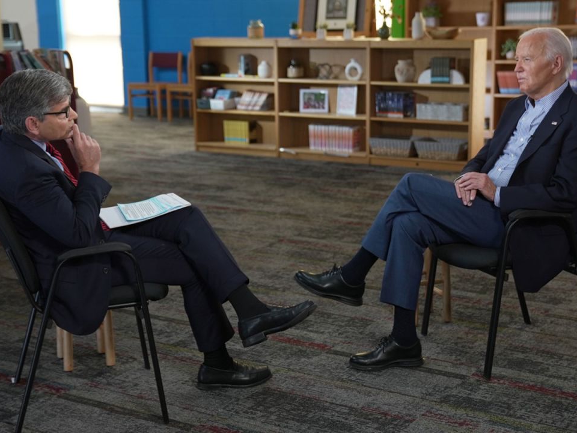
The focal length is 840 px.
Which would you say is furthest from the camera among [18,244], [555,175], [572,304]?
[572,304]

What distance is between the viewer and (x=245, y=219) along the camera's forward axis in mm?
5793

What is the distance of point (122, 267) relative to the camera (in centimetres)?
279

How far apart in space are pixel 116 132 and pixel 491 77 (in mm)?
4665

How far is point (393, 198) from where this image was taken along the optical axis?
3.26m

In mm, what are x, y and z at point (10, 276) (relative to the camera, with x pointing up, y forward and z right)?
(-323, 4501, -1489)

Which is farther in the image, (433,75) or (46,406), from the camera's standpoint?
(433,75)

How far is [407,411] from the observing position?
9.38 feet

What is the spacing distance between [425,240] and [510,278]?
4.50ft

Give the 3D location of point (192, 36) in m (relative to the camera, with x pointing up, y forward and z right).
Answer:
(2.60, 12.21, -1.39)

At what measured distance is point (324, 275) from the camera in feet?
11.2

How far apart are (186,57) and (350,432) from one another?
10.2 metres

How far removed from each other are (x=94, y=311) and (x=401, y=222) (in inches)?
46.2

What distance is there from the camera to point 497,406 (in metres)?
2.89

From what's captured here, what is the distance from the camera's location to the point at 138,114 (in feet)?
41.5

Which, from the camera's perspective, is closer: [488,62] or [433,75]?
[433,75]

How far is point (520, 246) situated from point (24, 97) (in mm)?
1761

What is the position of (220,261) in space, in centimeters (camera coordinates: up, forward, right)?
(-15, 287, -23)

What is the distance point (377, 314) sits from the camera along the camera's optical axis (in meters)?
3.84

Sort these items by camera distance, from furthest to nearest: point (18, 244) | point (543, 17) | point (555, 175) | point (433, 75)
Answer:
point (543, 17) → point (433, 75) → point (555, 175) → point (18, 244)

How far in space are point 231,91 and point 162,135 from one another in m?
1.86

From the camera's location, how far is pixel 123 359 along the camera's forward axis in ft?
11.0
